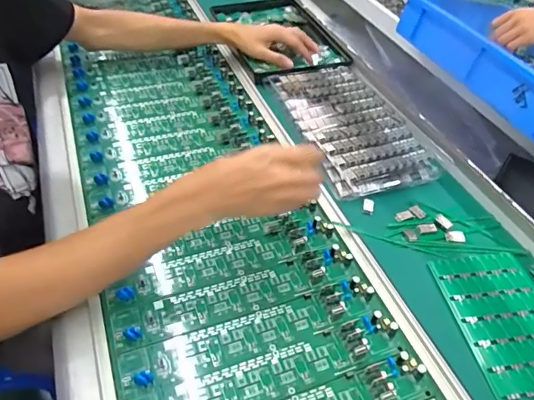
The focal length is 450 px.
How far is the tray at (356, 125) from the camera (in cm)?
71.5
